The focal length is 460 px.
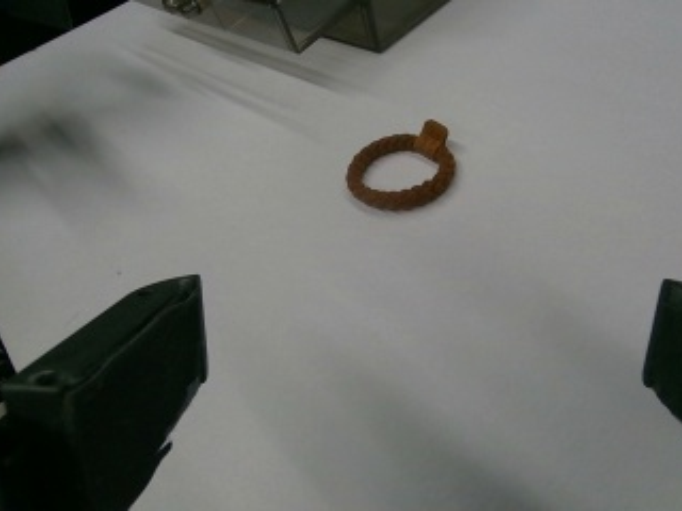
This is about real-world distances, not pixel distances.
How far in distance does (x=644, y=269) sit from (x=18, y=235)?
34.1 centimetres

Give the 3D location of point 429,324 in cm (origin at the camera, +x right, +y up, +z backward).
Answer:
(3.5, -2.7, -18.0)

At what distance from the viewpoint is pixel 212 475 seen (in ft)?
0.554

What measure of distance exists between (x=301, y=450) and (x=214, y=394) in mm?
46

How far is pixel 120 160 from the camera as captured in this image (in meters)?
0.322

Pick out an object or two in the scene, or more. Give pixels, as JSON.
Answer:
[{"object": "smoky clear plastic drawer box", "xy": [352, 15]}, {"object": "brown braided ring", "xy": [401, 173]}]

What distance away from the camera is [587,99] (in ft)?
0.754

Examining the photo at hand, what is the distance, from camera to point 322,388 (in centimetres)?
17.7

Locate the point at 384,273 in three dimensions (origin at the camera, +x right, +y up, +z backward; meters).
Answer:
(0.019, -0.008, -0.201)

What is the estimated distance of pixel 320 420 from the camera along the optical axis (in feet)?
0.556

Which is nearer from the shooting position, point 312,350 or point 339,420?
point 339,420

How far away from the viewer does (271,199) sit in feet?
0.832

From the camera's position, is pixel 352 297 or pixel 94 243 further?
pixel 94 243

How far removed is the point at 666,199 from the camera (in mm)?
181

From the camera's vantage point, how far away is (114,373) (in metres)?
0.057

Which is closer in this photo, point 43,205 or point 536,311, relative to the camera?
point 536,311

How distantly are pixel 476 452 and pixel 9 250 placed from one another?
291mm

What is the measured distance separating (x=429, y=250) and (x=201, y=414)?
0.376 feet
